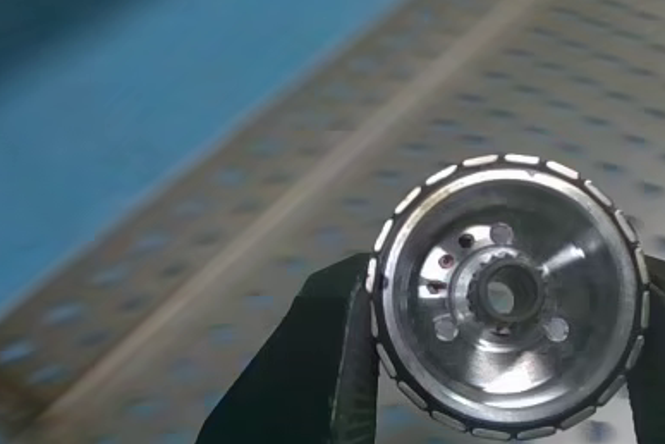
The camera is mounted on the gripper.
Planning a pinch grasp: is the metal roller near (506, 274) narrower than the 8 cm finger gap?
yep
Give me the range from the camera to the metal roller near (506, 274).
10 cm
